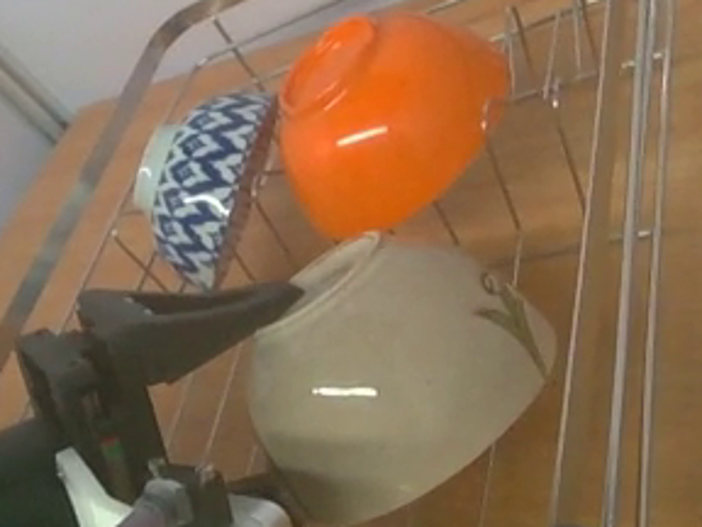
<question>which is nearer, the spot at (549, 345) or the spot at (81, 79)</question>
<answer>spot at (549, 345)</answer>
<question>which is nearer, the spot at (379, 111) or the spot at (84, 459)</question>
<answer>spot at (84, 459)</answer>
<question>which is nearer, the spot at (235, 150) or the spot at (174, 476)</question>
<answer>spot at (174, 476)</answer>
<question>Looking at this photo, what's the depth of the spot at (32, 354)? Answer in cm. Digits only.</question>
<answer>31.4</answer>
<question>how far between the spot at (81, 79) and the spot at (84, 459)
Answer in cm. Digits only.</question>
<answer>66.2</answer>
